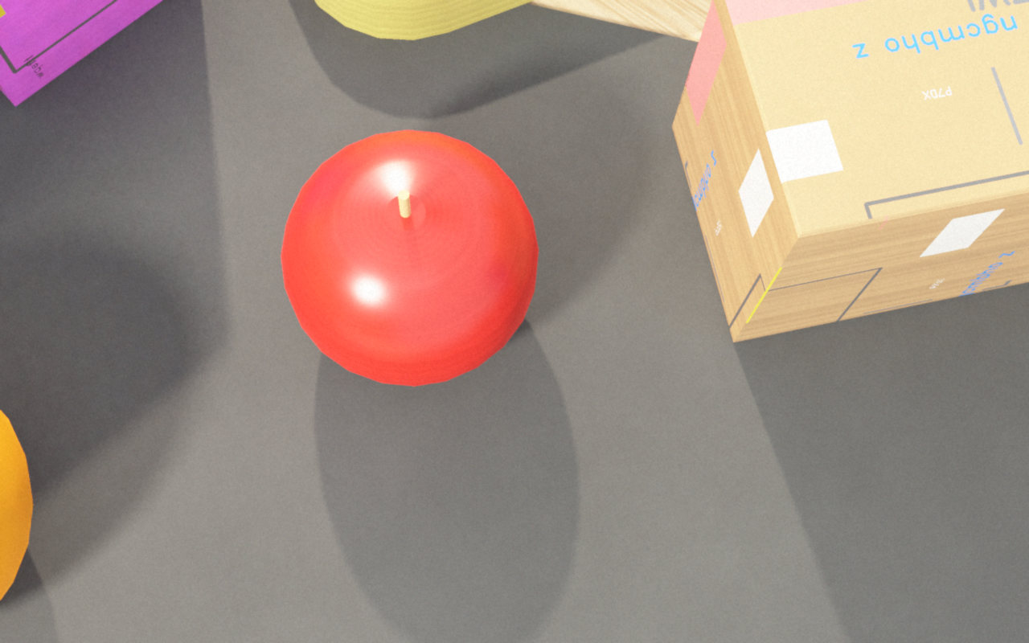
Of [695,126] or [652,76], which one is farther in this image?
[652,76]

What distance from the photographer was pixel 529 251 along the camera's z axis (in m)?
0.325

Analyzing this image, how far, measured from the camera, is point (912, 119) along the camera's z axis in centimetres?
30.0

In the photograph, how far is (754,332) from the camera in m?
0.358

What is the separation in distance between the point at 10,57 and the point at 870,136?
227 mm

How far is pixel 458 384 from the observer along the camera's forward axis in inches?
14.08

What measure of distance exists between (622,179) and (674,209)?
0.017 metres

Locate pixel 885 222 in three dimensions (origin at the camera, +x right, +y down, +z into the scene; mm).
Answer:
(82, -22, 294)

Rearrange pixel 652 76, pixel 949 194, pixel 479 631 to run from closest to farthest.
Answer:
pixel 949 194 → pixel 479 631 → pixel 652 76

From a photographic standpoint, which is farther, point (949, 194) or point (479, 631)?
point (479, 631)

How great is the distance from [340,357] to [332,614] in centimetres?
6.7

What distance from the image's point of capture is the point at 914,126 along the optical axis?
300 millimetres

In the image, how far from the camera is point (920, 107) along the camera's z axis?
0.989ft

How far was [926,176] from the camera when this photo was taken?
0.296 m

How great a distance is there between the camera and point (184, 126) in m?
0.379

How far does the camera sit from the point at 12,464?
0.305 metres

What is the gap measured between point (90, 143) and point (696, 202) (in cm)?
17.2

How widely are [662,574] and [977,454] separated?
0.092m

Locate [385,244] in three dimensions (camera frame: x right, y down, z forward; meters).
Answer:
(-0.030, -0.018, 0.307)

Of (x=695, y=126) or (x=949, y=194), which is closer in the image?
(x=949, y=194)

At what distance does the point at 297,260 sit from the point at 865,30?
0.143 meters

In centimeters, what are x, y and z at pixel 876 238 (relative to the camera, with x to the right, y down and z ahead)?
(8.3, -1.9, 30.4)

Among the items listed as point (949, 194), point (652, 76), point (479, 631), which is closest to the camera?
point (949, 194)
